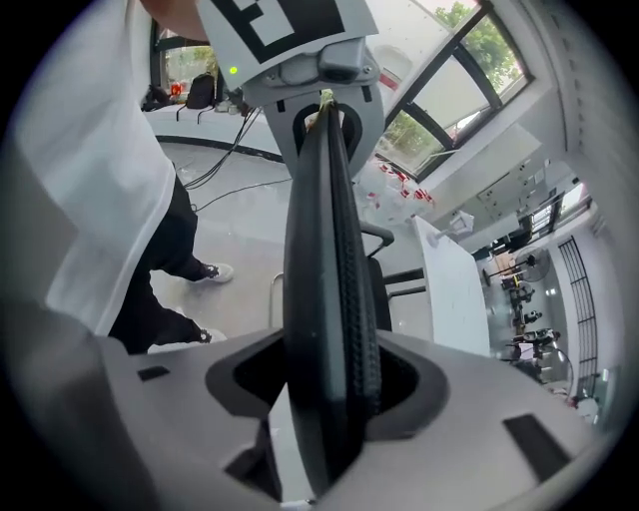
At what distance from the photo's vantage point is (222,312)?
31.01 inches

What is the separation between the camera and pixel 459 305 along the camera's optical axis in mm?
487

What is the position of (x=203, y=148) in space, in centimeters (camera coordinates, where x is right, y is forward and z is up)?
(-125.8, 111.7, 109.1)

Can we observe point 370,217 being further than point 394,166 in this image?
No

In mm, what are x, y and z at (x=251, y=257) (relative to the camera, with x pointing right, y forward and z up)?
(-509, 984, -33)

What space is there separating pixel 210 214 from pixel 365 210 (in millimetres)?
1499

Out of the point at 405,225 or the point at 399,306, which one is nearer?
the point at 399,306

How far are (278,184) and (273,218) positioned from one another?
1.304 ft

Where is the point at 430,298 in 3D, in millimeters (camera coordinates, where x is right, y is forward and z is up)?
(346, 420, -149)

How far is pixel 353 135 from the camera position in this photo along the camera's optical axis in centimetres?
11.7

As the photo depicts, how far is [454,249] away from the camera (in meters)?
0.65

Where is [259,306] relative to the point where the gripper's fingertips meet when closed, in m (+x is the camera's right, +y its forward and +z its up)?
(-0.413, 0.787, -0.293)

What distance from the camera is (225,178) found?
111.5 cm

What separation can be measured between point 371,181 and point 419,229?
107.7 cm

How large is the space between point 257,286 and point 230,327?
30.9 centimetres

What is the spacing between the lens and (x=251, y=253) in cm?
99.5

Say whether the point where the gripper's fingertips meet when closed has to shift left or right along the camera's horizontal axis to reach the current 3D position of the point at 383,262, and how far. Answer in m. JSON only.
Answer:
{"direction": "right", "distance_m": 0.609}

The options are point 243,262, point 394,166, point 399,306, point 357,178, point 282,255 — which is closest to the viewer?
point 243,262

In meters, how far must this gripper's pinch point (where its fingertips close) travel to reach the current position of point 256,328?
0.94

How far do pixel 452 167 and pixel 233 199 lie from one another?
7.859 ft

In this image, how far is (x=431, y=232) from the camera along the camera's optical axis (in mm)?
563

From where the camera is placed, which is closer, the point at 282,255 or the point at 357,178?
the point at 282,255

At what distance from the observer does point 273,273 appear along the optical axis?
3.298 feet

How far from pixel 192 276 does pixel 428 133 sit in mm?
2650

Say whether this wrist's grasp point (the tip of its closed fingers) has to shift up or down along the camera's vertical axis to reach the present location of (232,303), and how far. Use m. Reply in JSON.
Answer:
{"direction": "down", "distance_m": 0.265}

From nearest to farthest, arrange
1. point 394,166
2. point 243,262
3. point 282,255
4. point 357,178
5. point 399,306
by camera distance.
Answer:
point 243,262, point 282,255, point 399,306, point 357,178, point 394,166

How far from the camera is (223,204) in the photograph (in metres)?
1.03
